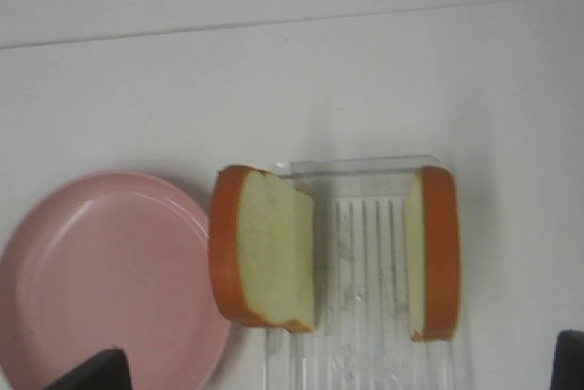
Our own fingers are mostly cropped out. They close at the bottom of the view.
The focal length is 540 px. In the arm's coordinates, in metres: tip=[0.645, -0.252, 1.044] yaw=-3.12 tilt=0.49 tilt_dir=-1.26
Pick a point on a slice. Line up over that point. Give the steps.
Slice: at (432, 228)
Where the gripper would land: (381, 320)
Offset right in the picture ≈ 0.033 m
Offset up in the picture ≈ 0.057 m
Picture right, in the arm's axes = (cos(yaw), sin(yaw)) = (cos(-3.12), sin(-3.12)) = (-1.000, -0.022)
Picture up, in the arm's axes = (-sin(yaw), cos(yaw)) = (0.022, -1.000)
Move = offset right × picture right + offset up × picture up = 0.033 × (-1.000, -0.022) + 0.057 × (0.022, -1.000) = (-0.032, -0.058) m
New position = tip + move = (0.645, -0.252) + (-0.032, -0.058) = (0.613, -0.310) m
Length of the move = √((-0.032)² + (-0.058)²) = 0.066 m
Lined up to begin with (within 0.02 m)? 0.066 ≥ 0.02, so no
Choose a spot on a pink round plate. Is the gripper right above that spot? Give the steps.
Pink round plate: at (102, 269)
Where the gripper would land: (381, 320)
Offset right in the picture ≈ -0.236 m
Offset up in the picture ≈ 0.042 m
Picture right, in the arm's axes = (cos(yaw), sin(yaw)) = (cos(-3.12), sin(-3.12)) = (-1.000, -0.022)
Picture up, in the arm's axes = (-sin(yaw), cos(yaw)) = (0.022, -1.000)
Move = offset right × picture right + offset up × picture up = -0.236 × (-1.000, -0.022) + 0.042 × (0.022, -1.000) = (0.237, -0.037) m
New position = tip + move = (0.645, -0.252) + (0.237, -0.037) = (0.882, -0.289) m
Length of the move = √(0.237² + (-0.037)²) = 0.240 m
Lined up (within 0.02 m)? 0.240 ≥ 0.02, so no
